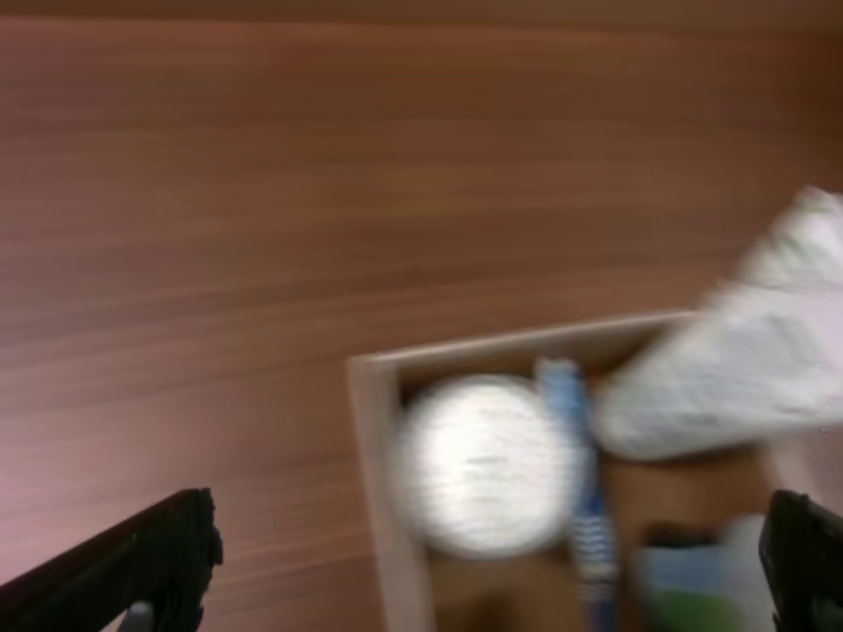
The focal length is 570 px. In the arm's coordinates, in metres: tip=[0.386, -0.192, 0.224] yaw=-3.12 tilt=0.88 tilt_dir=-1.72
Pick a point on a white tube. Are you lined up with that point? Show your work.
White tube: pixel (821, 344)
Going straight down, the gripper lands at: (412, 544)
Offset right in the picture ≈ 0.128 m
Offset up in the picture ≈ 0.062 m
Picture right, in the arm's axes = (cos(yaw), sin(yaw)) = (cos(-3.12), sin(-3.12)) = (-1.000, -0.022)
Picture up, in the arm's axes = (-sin(yaw), cos(yaw)) = (0.022, -1.000)
Move = offset right × picture right + offset up × picture up = 0.128 × (-1.000, -0.022) + 0.062 × (0.022, -1.000) = (-0.127, -0.065) m
New position = tip + move = (0.386, -0.192) + (-0.127, -0.065) = (0.259, -0.257) m
Distance to move = √((-0.127)² + (-0.065)²) = 0.143 m
Lined up (within 0.02 m)? 0.143 ≥ 0.02, so no
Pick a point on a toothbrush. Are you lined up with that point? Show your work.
Toothbrush: pixel (559, 374)
Going straight down, the gripper lands at: (412, 544)
Offset right in the picture ≈ 0.074 m
Offset up in the picture ≈ 0.085 m
Picture right, in the arm's axes = (cos(yaw), sin(yaw)) = (cos(-3.12), sin(-3.12)) = (-1.000, -0.022)
Picture up, in the arm's axes = (-sin(yaw), cos(yaw)) = (0.022, -1.000)
Move = offset right × picture right + offset up × picture up = 0.074 × (-1.000, -0.022) + 0.085 × (0.022, -1.000) = (-0.072, -0.087) m
New position = tip + move = (0.386, -0.192) + (-0.072, -0.087) = (0.314, -0.279) m
Distance to move = √((-0.072)² + (-0.087)²) = 0.113 m
Lined up (within 0.02 m)? 0.113 ≥ 0.02, so no
